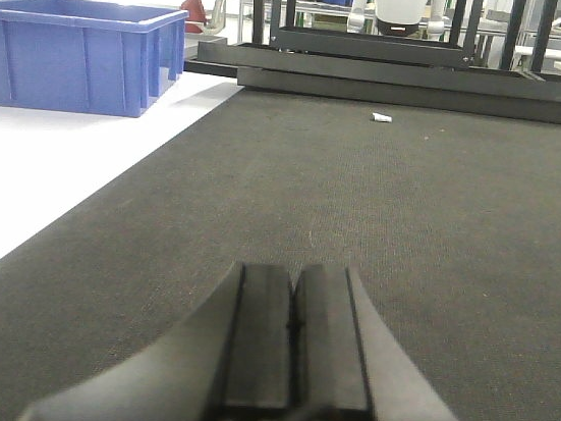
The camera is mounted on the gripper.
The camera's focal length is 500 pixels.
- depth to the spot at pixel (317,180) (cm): 58.7
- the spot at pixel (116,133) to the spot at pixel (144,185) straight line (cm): 28.1
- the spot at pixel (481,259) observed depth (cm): 44.4
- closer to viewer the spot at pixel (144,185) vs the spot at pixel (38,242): spot at pixel (38,242)
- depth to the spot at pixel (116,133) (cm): 78.6
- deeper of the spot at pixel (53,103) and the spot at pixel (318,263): spot at pixel (53,103)
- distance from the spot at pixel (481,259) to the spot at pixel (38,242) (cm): 37.4
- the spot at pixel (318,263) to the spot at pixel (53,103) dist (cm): 64.5
